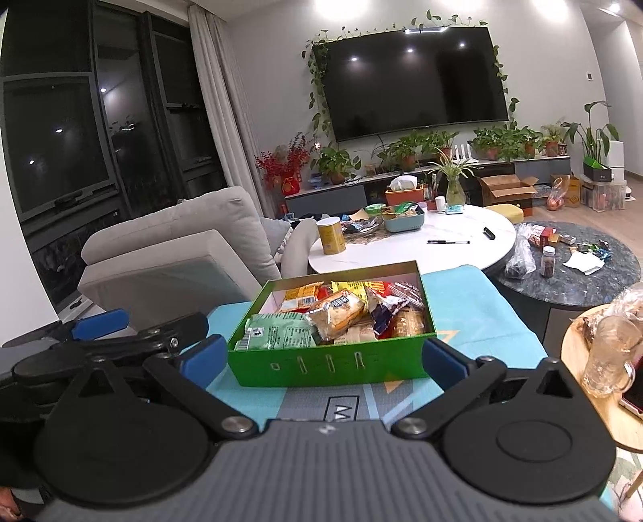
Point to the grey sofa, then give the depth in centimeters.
177,249, 60.3 centimeters
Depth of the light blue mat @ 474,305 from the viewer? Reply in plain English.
The light blue mat @ 474,305 lies at roughly 44.5 centimeters from the camera.
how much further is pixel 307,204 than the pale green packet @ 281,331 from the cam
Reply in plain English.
The depth of pixel 307,204 exceeds that of the pale green packet @ 281,331 by 214.7 centimeters.
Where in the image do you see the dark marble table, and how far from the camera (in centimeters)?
579,276, 66.6 centimeters
